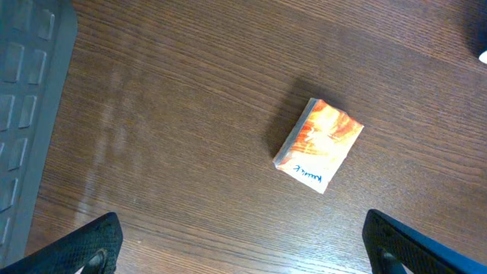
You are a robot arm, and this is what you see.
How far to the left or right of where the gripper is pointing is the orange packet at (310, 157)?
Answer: right 6.0cm
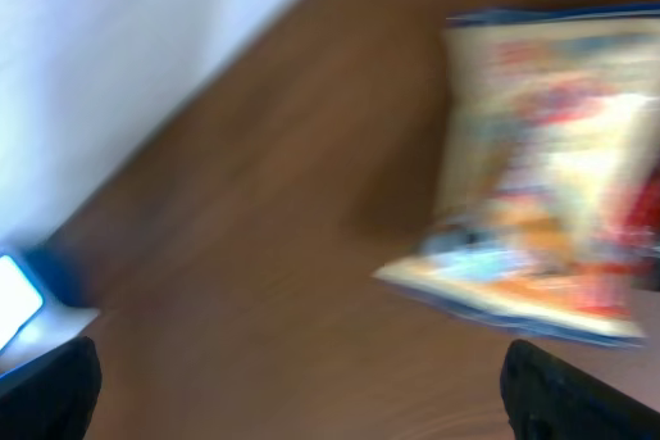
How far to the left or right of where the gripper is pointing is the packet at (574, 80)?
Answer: right 17.6cm
